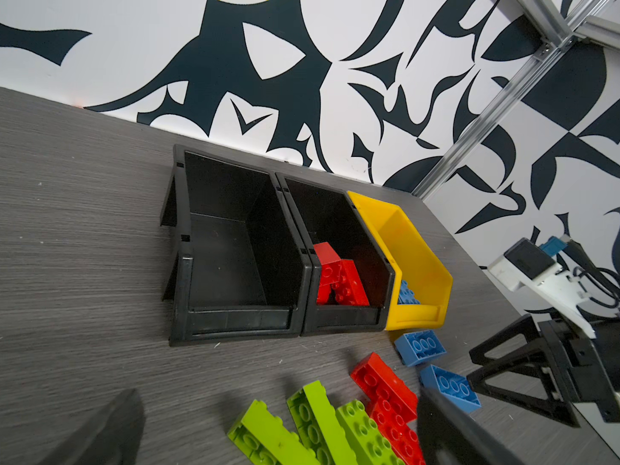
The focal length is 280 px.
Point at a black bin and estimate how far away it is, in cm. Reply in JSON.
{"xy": [236, 289], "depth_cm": 31.7}
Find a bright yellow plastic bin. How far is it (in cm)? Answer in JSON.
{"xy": [417, 266], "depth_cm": 42.6}
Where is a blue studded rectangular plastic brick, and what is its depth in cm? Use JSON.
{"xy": [440, 379], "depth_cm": 33.1}
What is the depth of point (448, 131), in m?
0.731
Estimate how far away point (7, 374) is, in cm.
18.8
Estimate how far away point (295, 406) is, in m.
0.252
